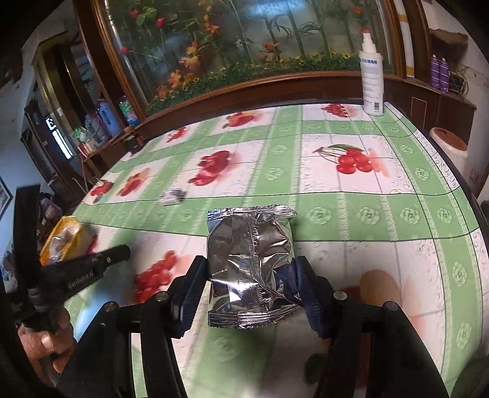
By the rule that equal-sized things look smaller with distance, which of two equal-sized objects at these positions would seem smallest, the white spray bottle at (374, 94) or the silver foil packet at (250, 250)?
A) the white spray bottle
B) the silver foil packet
A
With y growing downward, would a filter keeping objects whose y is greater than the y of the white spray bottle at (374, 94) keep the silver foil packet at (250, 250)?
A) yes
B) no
A
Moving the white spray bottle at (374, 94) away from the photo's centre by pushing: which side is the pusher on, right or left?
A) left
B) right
A
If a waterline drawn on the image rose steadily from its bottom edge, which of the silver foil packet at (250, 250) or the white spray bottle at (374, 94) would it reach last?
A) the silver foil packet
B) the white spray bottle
B
